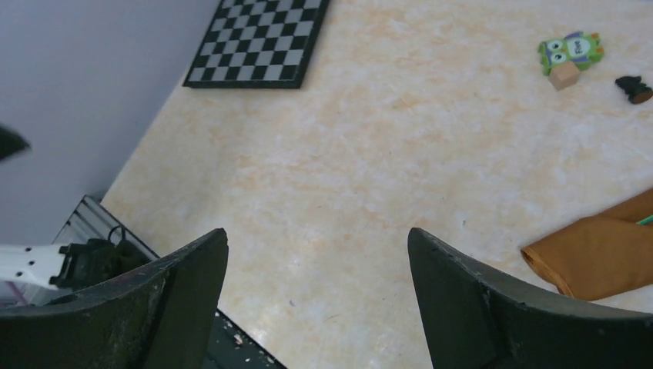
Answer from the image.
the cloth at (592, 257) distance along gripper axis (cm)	9.5
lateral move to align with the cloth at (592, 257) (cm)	right by 30.1
